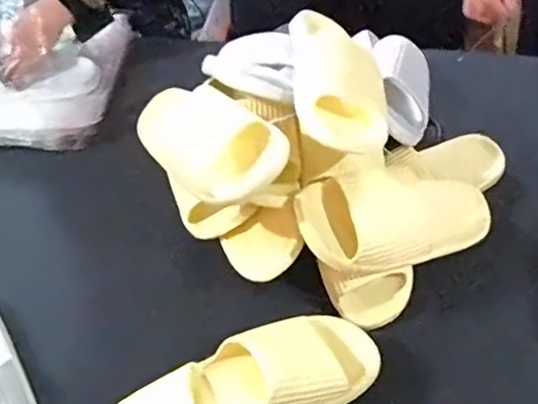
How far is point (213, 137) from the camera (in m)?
0.653
